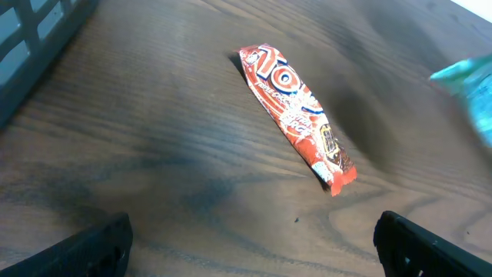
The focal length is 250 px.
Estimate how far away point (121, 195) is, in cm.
16.9
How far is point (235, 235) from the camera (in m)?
0.19
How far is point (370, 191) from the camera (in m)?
0.26
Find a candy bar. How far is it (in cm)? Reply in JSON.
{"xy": [296, 115], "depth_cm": 23.4}
